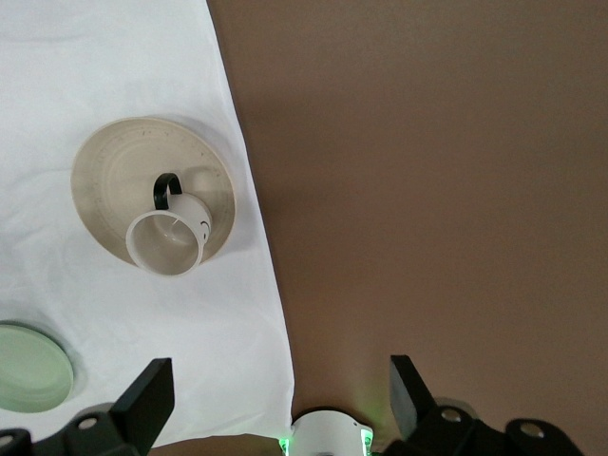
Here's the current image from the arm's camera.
**how far do I still have to push forward to be even with the white mug
(Unit: millimetres) Number only.**
392

**From the wrist cam's point of view, where is the white mug relative to the gripper's aim, horizontally and vertically, in millimetres?**
left: 194 and up: 2

